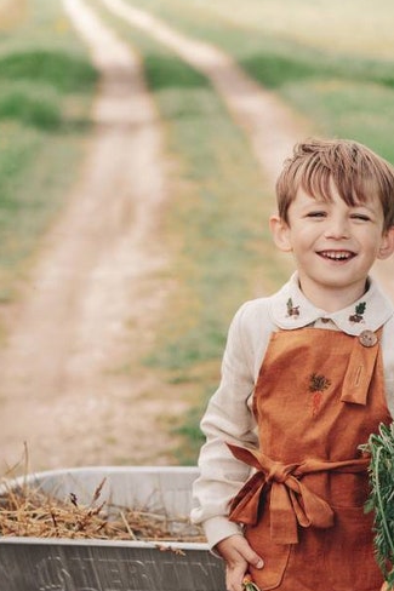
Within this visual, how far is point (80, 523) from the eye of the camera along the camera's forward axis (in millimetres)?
3394

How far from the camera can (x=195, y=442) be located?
676cm

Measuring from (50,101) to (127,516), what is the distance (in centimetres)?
1729

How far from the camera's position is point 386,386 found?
9.28 ft

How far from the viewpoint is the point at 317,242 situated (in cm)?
280

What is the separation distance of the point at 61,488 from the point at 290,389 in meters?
1.02

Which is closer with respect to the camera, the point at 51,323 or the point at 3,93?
the point at 51,323

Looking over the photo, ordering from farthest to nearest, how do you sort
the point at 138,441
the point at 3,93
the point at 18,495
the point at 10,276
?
the point at 3,93, the point at 10,276, the point at 138,441, the point at 18,495

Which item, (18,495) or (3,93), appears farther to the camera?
(3,93)

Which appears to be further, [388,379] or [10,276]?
[10,276]

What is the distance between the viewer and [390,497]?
2.67 metres

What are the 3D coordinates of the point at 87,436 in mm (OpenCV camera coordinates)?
(-547, 708, 7009)

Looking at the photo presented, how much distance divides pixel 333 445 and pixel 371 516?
16 cm

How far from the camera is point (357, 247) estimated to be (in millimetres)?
2794

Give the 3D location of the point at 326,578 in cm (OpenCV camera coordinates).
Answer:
(26, 57, 281)

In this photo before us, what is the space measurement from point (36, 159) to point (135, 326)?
704 cm

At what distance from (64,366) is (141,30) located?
28.2 m

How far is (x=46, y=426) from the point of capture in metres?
7.16

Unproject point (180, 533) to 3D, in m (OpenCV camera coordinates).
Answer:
(-0.04, 0.60, 3.52)

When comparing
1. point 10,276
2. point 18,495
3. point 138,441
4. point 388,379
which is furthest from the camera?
point 10,276

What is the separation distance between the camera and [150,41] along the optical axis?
32077mm

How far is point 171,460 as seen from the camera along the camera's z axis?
6.54 m

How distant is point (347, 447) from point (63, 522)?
2.96 feet
